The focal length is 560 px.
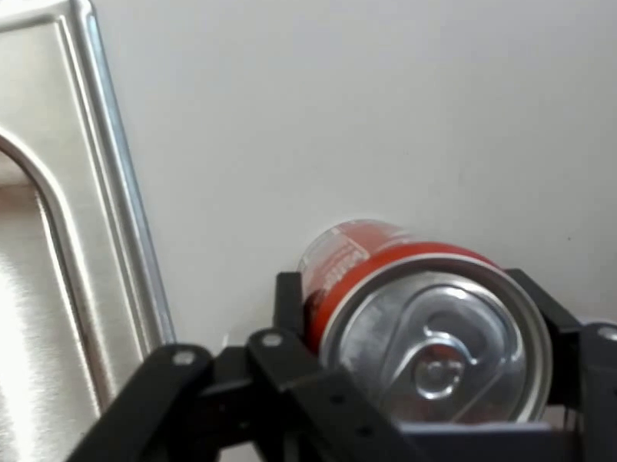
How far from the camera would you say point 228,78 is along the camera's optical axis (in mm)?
222

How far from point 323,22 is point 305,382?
164 millimetres

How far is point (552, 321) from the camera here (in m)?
0.135

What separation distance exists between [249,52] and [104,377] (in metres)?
0.142

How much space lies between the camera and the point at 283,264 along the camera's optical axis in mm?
232

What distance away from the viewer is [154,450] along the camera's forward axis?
0.297 feet

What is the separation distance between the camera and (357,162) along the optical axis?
231 millimetres

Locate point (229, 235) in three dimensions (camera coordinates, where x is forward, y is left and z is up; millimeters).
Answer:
(229, 32, -2)

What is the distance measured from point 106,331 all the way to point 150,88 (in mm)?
97

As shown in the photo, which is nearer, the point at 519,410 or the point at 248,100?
the point at 519,410

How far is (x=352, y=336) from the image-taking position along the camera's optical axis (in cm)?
14.1

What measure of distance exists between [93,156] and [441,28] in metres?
0.145

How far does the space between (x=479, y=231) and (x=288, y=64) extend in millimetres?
105

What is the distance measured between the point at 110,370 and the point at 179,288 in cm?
4.3

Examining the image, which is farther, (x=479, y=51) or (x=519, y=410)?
(x=479, y=51)

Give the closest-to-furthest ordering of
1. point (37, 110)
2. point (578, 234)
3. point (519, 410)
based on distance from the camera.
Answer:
point (519, 410) < point (37, 110) < point (578, 234)

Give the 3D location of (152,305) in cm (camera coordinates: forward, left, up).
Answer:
(22.3, 6.2, -3.0)

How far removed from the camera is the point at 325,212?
0.232 m

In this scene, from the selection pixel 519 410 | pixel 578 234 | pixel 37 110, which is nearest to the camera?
pixel 519 410

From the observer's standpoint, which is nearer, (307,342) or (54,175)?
(307,342)

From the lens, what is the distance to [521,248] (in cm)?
24.2

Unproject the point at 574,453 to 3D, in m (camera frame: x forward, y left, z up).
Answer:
(0.087, -0.041, -0.035)

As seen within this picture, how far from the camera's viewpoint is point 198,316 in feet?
0.757
